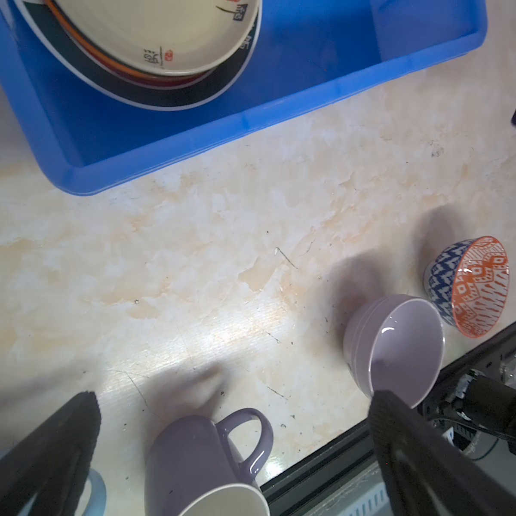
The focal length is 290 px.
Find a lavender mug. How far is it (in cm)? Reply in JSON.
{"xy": [206, 465], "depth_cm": 21.8}
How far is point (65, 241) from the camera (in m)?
0.225
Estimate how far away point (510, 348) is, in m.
0.494
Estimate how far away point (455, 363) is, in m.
0.442
